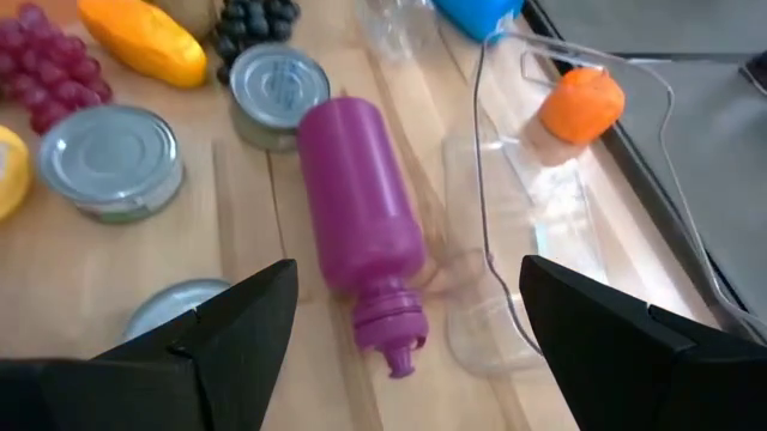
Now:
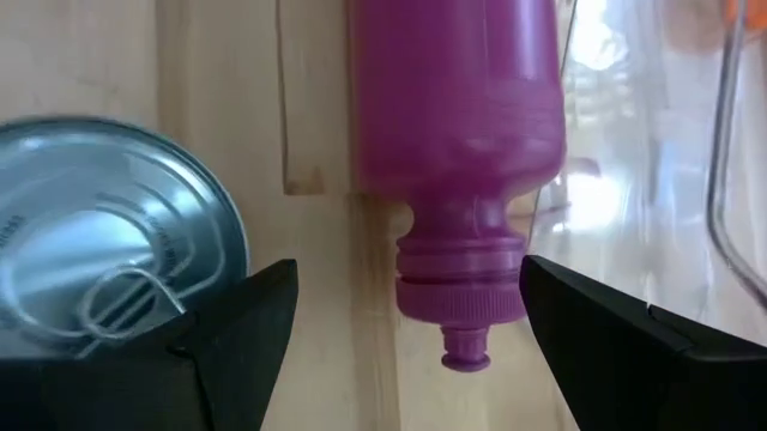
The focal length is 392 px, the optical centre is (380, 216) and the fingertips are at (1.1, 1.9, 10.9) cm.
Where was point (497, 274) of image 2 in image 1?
[401, 309]
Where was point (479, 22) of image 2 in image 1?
[367, 199]
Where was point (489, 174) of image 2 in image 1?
[385, 261]
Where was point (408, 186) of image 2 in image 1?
[346, 279]
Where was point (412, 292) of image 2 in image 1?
[360, 332]
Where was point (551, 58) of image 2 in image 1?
[403, 206]
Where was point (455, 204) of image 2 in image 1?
[374, 281]
